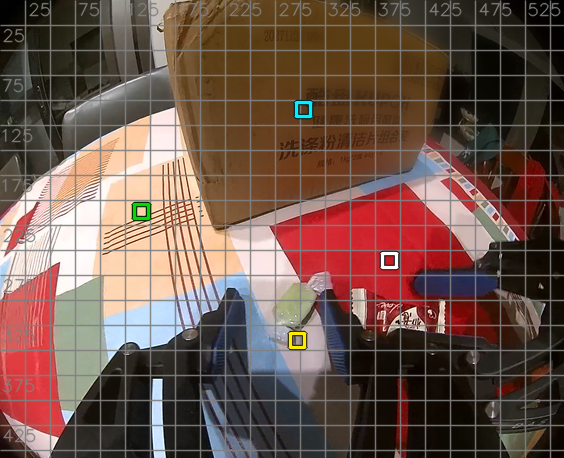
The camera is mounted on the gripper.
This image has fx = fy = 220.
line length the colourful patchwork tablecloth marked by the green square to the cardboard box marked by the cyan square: 17 cm.
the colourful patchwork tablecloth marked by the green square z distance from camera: 17 cm.
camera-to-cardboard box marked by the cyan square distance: 11 cm.
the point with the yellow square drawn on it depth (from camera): 11 cm.
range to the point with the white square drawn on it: 15 cm.
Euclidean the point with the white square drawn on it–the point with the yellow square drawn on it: 9 cm.
